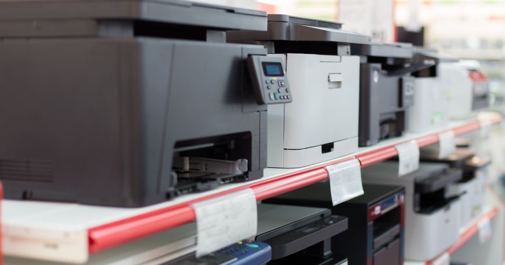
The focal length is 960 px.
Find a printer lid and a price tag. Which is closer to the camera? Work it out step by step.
Printer lid: at (301, 31), depth ≈ 234.4 cm
Price tag: at (225, 220), depth ≈ 186.8 cm
Depths: 186.8 < 234.4
Closer to the camera: price tag
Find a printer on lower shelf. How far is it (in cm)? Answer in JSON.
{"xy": [423, 205], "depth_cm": 346.8}
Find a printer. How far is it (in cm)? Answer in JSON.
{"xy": [311, 89], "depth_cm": 233.0}
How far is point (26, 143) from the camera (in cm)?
178.5
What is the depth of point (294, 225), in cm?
239.5
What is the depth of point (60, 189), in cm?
176.6
